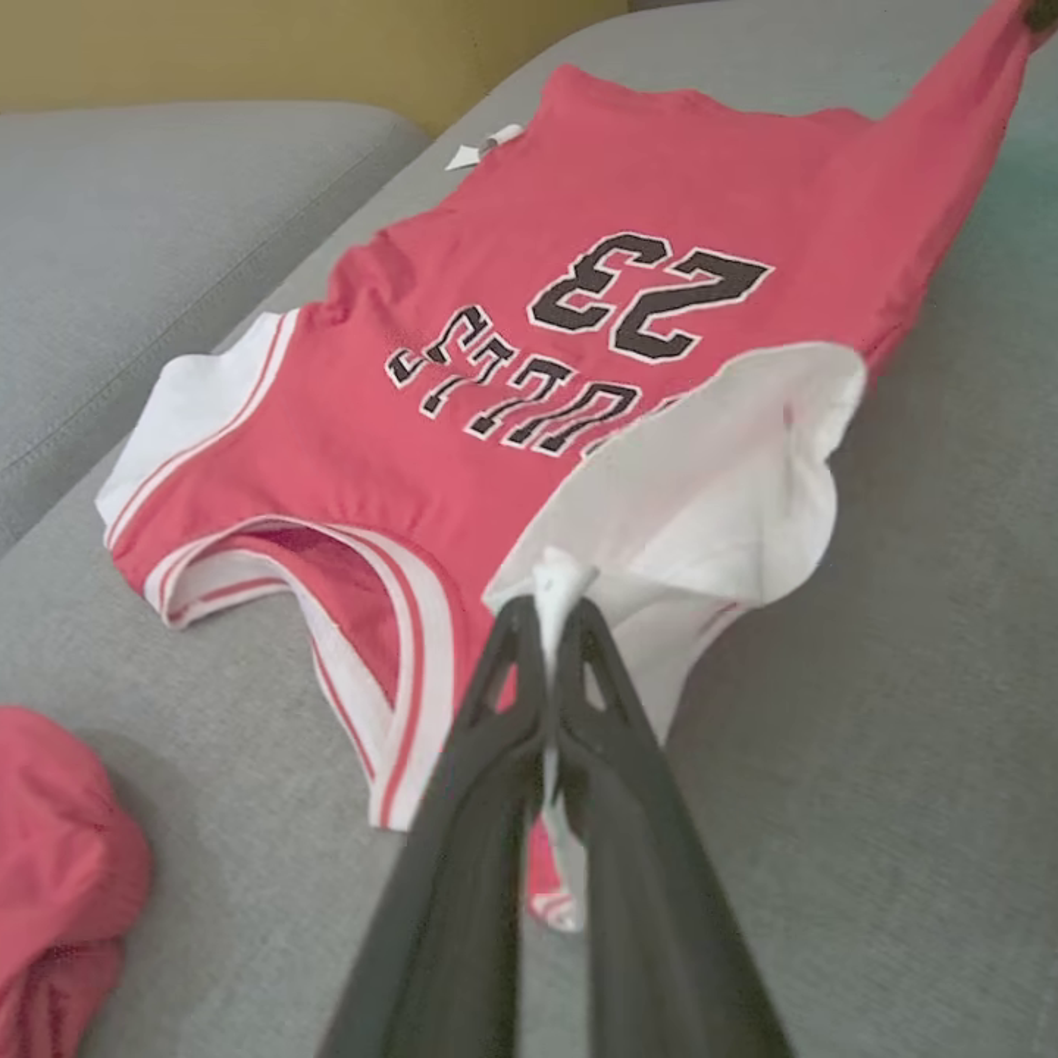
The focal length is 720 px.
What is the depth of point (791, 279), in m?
0.31
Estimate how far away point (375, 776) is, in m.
0.23
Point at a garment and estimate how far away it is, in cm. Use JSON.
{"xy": [565, 379], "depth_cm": 30.5}
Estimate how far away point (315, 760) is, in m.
0.24
